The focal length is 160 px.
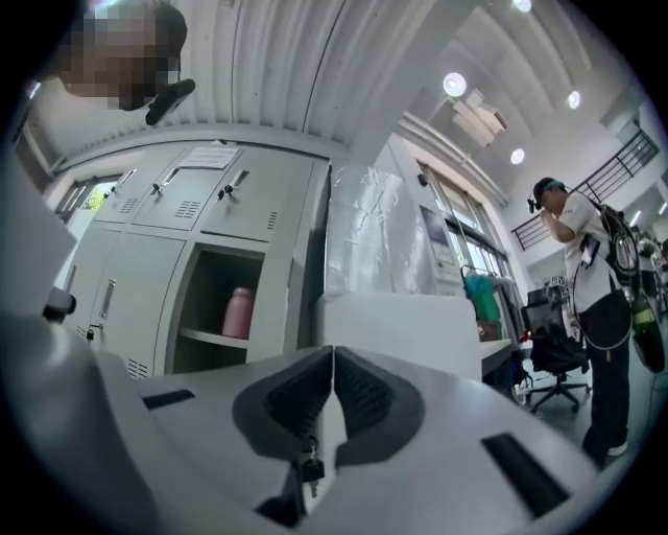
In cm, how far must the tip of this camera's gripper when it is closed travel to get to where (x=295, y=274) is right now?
28.4

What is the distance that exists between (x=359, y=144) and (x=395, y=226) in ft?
3.63

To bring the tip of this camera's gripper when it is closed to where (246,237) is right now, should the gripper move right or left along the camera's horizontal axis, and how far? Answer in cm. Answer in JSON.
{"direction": "left", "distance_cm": 22.2}

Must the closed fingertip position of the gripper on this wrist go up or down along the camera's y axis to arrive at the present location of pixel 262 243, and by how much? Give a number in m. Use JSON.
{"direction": "up", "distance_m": 0.116}

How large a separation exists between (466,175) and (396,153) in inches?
121.68

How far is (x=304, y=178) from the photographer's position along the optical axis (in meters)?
0.52

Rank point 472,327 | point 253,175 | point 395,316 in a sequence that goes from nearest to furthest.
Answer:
point 395,316 → point 472,327 → point 253,175

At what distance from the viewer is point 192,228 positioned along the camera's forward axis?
33.0cm

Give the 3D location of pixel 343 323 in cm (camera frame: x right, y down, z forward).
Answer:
(1.6, 11.2, 31.3)

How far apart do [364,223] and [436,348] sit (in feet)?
1.46

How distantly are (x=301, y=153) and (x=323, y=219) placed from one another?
1283mm

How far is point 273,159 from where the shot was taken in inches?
20.24

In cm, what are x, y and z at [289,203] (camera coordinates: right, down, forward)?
(-14.3, -20.1, 45.2)

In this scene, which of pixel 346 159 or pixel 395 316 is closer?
pixel 395 316

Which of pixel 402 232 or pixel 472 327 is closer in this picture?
pixel 472 327

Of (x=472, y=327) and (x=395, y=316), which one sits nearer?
(x=395, y=316)

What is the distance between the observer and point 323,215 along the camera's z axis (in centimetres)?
51.8

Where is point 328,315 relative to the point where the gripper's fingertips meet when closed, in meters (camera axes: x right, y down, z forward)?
(-0.009, 0.040, 0.204)

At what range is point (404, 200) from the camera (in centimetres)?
69.2

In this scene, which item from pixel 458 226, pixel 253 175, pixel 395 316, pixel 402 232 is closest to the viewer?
pixel 395 316

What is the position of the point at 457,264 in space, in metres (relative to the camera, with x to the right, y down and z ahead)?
(1.237, -0.040, 1.373)

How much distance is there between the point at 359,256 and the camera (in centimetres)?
47.3

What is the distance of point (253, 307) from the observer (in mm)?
402

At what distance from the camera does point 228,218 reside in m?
0.37

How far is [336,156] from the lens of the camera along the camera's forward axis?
1352mm

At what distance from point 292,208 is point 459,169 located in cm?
511.3

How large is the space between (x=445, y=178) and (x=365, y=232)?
461.7cm
